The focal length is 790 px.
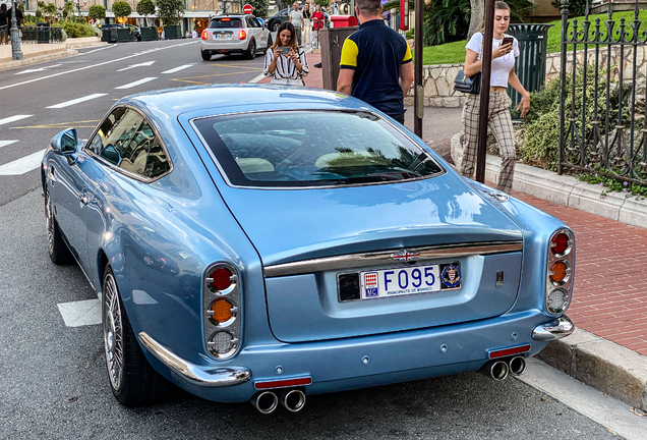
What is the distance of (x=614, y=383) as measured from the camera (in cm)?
393

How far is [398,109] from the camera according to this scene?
22.0 ft

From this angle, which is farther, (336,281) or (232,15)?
(232,15)

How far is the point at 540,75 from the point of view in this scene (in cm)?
1123

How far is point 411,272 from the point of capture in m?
3.25

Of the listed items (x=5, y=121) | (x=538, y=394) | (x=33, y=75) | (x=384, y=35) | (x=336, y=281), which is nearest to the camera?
(x=336, y=281)

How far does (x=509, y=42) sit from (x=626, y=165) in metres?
1.76

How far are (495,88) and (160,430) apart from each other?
14.5 feet

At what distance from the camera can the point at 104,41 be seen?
63.3 meters

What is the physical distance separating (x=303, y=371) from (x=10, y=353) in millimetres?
2211

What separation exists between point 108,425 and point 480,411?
1.74 m

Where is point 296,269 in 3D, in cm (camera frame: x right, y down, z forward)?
(-10, 19, 307)

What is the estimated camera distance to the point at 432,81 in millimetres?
16359

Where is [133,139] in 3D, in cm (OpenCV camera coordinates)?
(-106, -45, 443)

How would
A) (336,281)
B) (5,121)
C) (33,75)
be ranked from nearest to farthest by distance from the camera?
(336,281)
(5,121)
(33,75)

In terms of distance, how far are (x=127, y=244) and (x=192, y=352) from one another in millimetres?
726

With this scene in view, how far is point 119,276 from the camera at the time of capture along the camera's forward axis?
11.9 feet

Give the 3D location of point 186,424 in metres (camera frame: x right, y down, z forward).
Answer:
(-0.63, 0.94, 3.64)

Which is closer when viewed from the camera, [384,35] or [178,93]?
[178,93]

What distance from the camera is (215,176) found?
11.9 ft

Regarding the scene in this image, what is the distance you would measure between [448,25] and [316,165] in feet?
66.1

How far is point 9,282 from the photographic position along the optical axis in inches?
231

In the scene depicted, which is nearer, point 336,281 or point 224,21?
point 336,281
